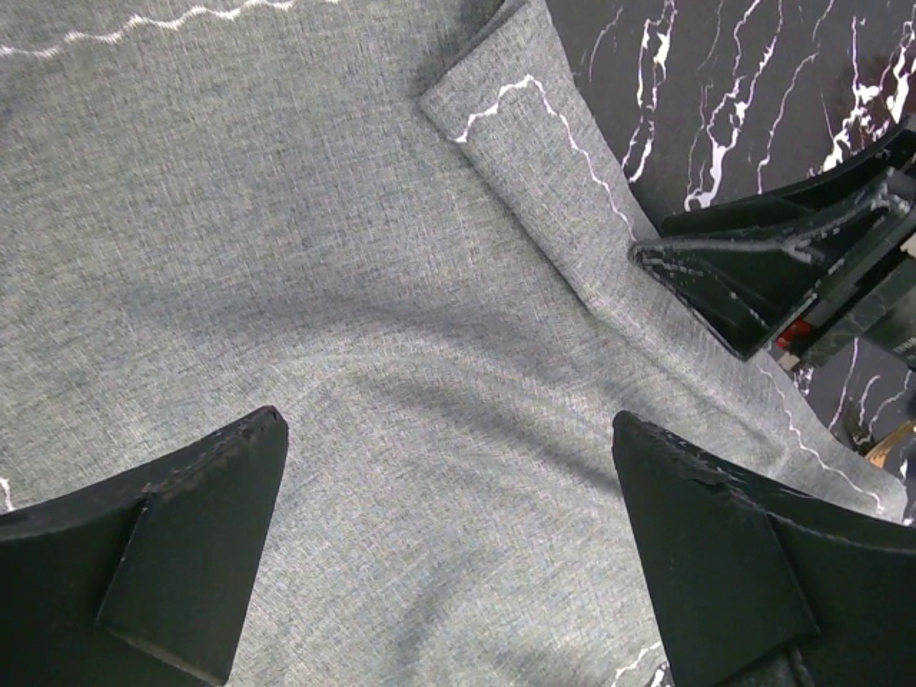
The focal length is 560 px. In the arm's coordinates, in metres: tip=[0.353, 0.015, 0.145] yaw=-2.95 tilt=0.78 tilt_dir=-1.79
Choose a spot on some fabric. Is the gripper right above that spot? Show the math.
Fabric: pixel (354, 215)
Going straight down, the gripper lands at: (356, 347)
Offset right in the image ≈ 0.000 m
Offset up in the image ≈ 0.062 m
Image right, in the arm's axes = (cos(yaw), sin(yaw)) = (cos(-2.95), sin(-2.95)) = (-0.982, -0.190)
Image up, in the arm's axes = (-sin(yaw), cos(yaw)) = (0.190, -0.982)
Move = offset right * image right + offset up * image up = 0.000 * (-0.982, -0.190) + 0.062 * (0.190, -0.982) = (0.012, -0.061) m
New position = tip + move = (0.353, 0.015) + (0.012, -0.061) = (0.365, -0.046) m
Length of the move = sqrt(0.012^2 + (-0.061)^2) = 0.062 m
Lined up (within 0.02 m)? 0.062 >= 0.02, so no
